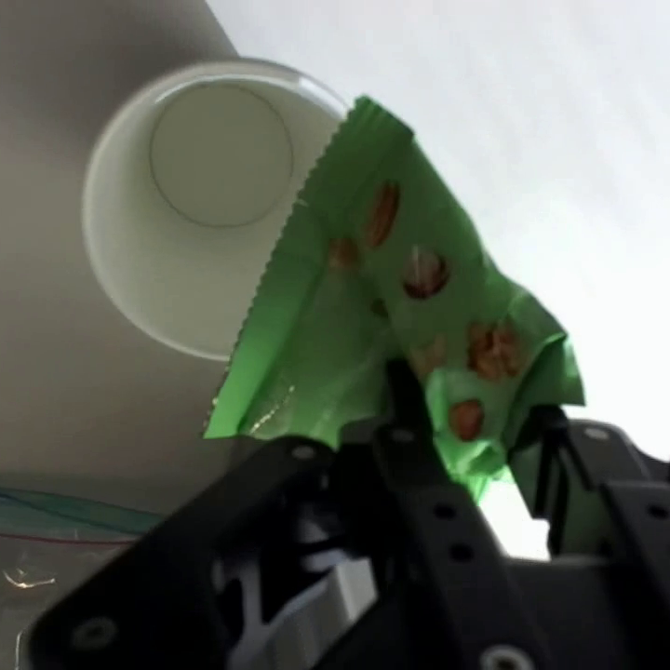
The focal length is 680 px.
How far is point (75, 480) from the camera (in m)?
0.359
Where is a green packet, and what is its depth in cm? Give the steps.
Pixel: (333, 331)
Endpoints: (268, 261), (582, 384)
Span in pixels = √((582 - 268)² + (384 - 261)²) = 337 px
Physical span ≈ 7.8 cm
Distance from the camera = focal length × physical span / span in pixels = 680 × 7.8 / 337 = 15.7 cm
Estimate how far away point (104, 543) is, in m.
0.356
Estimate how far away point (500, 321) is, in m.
0.149
